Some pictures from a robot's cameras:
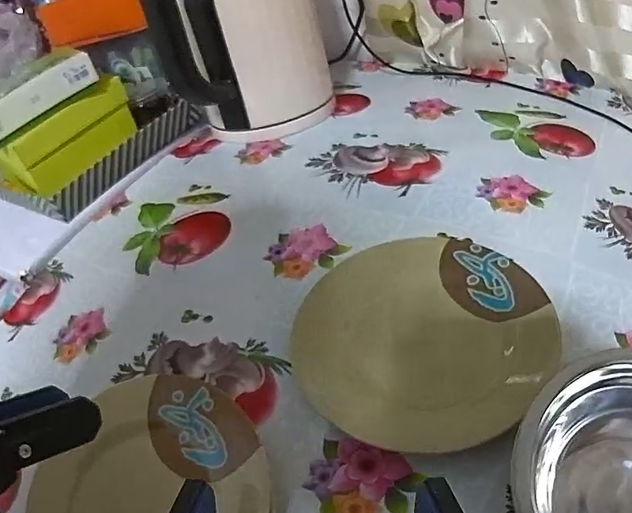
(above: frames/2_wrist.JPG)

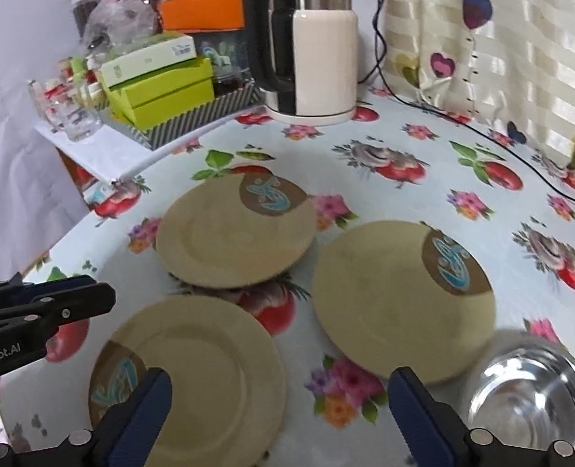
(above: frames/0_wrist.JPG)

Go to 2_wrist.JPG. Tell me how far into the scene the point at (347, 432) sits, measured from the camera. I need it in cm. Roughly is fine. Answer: about 22 centimetres
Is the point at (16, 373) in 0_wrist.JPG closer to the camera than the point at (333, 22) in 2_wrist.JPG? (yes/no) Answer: yes
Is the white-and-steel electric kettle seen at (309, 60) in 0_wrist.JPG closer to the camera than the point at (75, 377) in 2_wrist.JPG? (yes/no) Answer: no
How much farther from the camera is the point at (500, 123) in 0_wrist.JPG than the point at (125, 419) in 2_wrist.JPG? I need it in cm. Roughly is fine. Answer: 21 centimetres
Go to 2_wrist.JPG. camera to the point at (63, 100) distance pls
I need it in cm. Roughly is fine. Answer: about 47 centimetres
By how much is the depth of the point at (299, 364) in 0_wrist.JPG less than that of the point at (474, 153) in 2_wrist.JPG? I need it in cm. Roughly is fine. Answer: 21 centimetres
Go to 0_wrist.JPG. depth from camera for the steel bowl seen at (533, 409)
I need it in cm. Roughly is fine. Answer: about 16 centimetres
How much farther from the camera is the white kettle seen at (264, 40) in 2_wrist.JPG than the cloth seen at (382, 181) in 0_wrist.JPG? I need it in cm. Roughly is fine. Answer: 9 centimetres
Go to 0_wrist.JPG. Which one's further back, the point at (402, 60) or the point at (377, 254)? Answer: the point at (402, 60)
